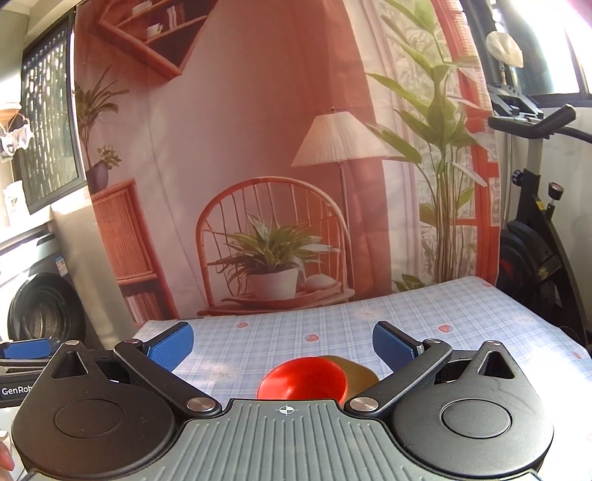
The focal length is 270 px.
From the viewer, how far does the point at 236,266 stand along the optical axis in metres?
0.747

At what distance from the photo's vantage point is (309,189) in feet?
2.165

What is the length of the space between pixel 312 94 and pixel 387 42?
25.7 cm

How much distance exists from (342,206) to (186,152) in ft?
1.371

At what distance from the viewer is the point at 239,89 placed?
579 mm

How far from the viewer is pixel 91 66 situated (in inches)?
21.61

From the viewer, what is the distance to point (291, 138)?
2.023 feet

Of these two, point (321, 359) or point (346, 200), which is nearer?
point (321, 359)

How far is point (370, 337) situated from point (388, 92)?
0.564 m

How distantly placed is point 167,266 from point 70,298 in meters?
0.968

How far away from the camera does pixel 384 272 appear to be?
0.738m

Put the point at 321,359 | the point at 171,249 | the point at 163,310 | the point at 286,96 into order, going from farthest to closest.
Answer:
the point at 163,310
the point at 171,249
the point at 286,96
the point at 321,359

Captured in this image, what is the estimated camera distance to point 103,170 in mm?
666

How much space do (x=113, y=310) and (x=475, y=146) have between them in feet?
5.846

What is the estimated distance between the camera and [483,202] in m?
0.625

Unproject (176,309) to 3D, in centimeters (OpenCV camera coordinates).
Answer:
(-32.8, 15.5, 81.0)

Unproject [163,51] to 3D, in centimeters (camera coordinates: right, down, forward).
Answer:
(-32.1, -55.7, 54.0)

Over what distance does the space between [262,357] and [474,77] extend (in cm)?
88.6

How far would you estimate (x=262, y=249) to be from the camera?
2.376 feet

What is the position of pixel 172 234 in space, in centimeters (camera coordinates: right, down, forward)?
(-30.3, -6.8, 72.6)

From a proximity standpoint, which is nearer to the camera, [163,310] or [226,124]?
[226,124]

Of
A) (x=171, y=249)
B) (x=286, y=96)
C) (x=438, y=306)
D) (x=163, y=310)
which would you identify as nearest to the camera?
(x=438, y=306)

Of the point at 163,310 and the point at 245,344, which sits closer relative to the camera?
the point at 245,344
